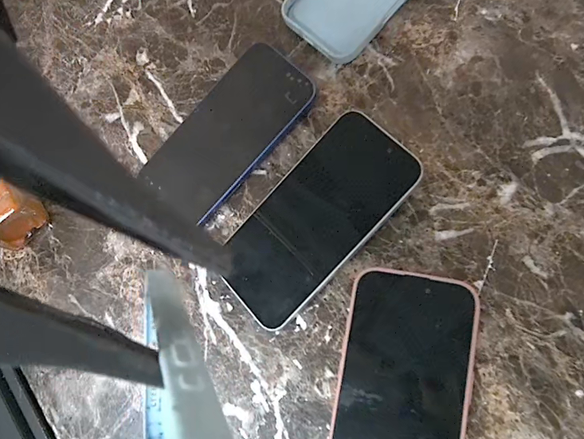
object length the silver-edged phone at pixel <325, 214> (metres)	0.146
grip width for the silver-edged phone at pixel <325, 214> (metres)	0.070
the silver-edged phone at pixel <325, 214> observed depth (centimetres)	36.6
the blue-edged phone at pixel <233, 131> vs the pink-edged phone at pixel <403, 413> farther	blue-edged phone
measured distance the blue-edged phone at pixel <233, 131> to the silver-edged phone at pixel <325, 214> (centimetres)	9.6
